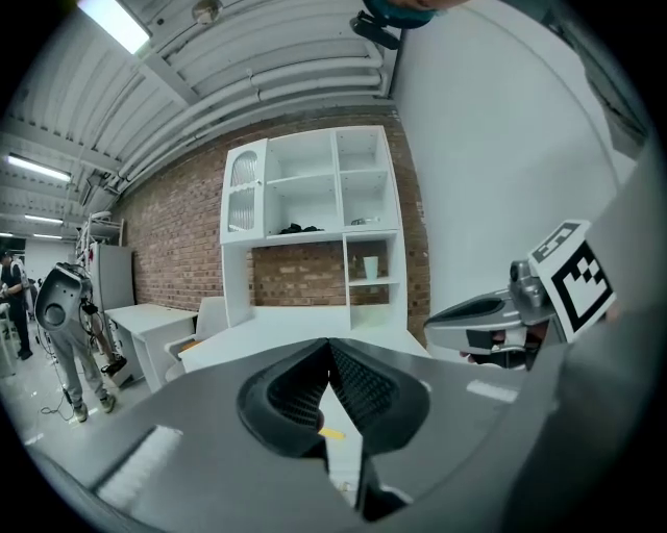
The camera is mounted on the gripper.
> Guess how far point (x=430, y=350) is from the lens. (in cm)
Point (x=430, y=350) sits about 94.5 cm away.
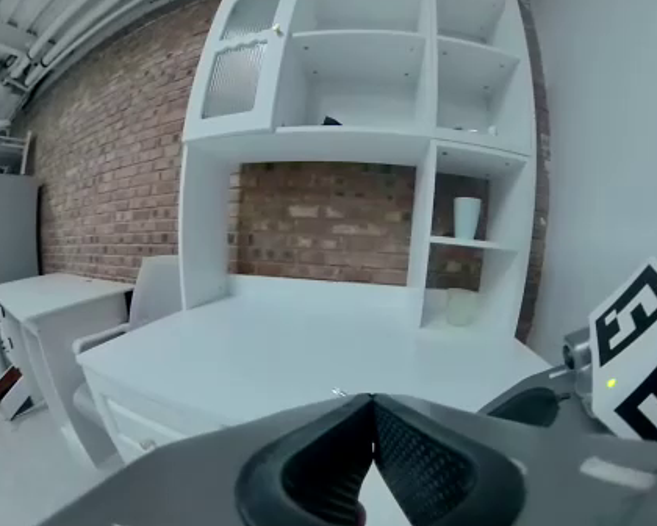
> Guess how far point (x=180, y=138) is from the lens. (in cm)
Point (x=180, y=138) sits about 104.0 cm away.
